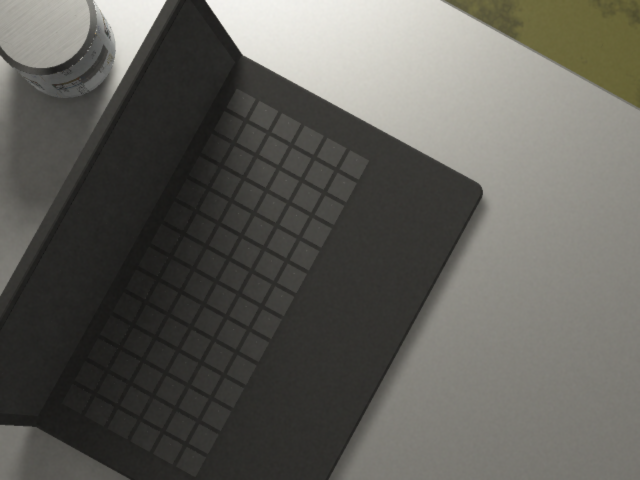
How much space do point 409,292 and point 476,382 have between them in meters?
0.083

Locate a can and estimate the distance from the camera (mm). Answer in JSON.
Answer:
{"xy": [57, 44], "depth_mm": 1092}

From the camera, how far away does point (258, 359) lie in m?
1.174

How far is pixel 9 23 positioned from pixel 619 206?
461 millimetres

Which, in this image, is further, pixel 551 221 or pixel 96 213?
pixel 551 221

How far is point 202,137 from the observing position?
3.891 ft

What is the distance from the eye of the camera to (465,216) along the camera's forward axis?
118.2 cm

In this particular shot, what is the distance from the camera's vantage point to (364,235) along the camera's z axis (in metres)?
1.181

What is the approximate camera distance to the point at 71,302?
1.103 m

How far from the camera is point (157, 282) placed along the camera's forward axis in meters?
1.179

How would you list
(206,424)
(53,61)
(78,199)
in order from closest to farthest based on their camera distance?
(78,199) → (53,61) → (206,424)

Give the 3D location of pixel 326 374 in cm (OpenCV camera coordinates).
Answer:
(0.5, 9.8, 117.5)

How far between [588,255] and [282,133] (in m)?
0.243

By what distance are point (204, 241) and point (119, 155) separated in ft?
0.510

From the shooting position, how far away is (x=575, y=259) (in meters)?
1.192

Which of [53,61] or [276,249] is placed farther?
[276,249]

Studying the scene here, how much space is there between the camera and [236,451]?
3.842 feet

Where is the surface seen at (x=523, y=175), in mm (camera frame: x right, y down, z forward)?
(151, -48, 1196)
